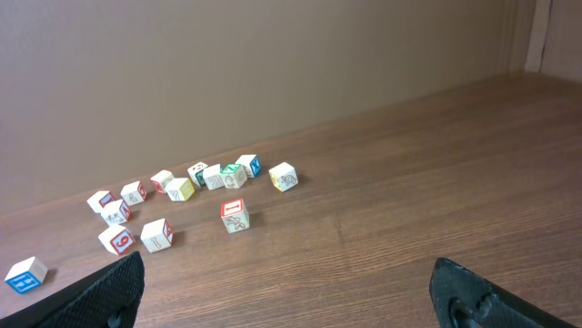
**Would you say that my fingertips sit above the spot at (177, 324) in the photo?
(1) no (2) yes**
2

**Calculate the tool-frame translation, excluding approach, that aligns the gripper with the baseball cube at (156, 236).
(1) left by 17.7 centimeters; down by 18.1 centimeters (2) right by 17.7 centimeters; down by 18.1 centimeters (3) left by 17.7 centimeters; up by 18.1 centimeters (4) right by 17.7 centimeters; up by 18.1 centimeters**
1

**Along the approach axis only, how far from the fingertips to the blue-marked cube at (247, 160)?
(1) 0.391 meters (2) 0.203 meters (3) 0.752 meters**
1

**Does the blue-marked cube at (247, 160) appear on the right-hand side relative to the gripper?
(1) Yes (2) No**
2

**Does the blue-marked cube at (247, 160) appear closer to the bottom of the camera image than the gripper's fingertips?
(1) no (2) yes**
1

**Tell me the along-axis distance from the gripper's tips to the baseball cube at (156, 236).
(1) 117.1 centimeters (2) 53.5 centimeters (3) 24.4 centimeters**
3

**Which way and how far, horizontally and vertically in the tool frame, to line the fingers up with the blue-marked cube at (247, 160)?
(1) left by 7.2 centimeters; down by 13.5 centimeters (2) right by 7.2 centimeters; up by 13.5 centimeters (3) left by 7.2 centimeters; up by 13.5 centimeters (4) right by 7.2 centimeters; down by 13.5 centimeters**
1

